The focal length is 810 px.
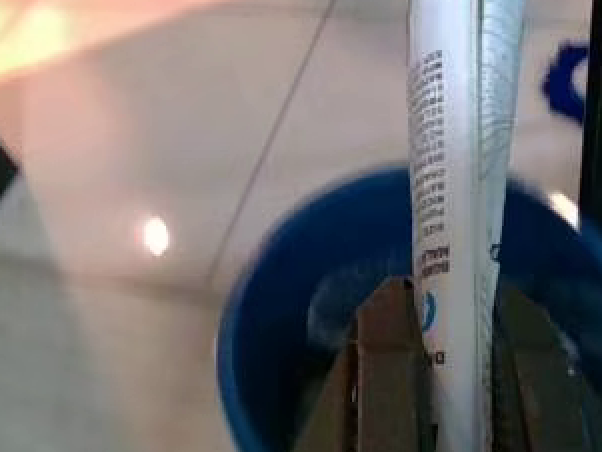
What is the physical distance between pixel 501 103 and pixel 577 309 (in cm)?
52.9

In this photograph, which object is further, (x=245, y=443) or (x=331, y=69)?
(x=331, y=69)

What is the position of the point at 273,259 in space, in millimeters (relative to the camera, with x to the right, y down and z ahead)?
(-19, 24, 596)

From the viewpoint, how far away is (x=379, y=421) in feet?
0.24

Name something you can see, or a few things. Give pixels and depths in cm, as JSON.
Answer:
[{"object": "bucket", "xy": [253, 399], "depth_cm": 55.7}, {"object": "tube", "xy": [453, 33], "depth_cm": 8.5}]

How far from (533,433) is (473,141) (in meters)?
0.03

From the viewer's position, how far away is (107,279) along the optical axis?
0.98 meters

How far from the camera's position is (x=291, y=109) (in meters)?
1.08

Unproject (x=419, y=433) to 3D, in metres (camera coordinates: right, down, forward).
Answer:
(0.011, 0.019, 0.073)

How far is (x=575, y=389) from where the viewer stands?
0.256 ft

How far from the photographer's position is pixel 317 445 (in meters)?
0.08

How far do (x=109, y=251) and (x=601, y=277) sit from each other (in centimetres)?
64.3

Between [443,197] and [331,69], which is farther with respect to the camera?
[331,69]

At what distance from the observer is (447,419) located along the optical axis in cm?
8.2

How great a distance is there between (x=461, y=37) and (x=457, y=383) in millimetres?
37

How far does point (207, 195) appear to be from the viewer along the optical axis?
3.369 ft

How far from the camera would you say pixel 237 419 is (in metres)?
0.52

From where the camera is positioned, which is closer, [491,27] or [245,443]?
[491,27]
